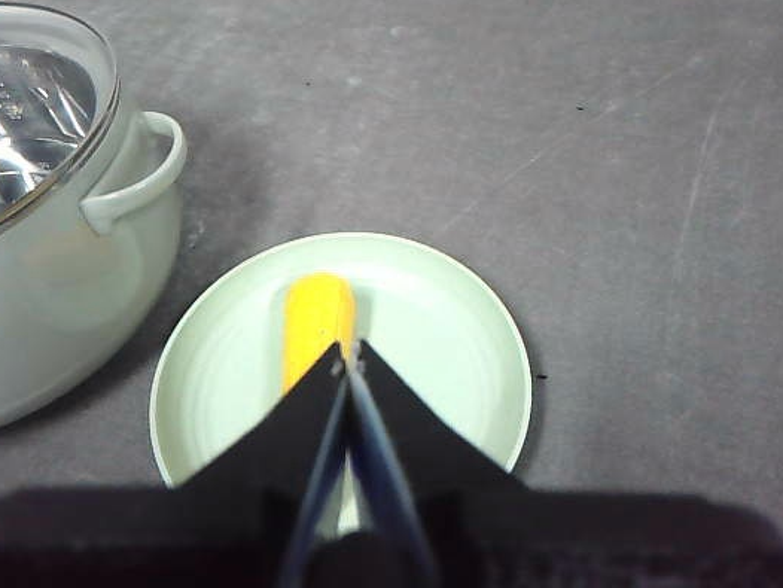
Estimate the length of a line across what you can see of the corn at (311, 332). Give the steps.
True span ≈ 3.9 cm
Edges: (284, 332), (354, 334)
Span in the image = √((354 - 284)² + (334 - 332)²) = 70 px
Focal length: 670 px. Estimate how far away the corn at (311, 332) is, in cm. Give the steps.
Distance = focal length · true span / span in the image = 670 · 3.9 / 70 = 37.3 cm
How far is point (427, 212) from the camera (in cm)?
46.6
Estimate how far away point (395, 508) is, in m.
0.083
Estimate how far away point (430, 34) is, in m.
0.617
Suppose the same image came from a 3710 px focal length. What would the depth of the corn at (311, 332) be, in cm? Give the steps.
Distance = focal length · true span / span in the image = 3710 · 3.9 / 70 = 206.7 cm
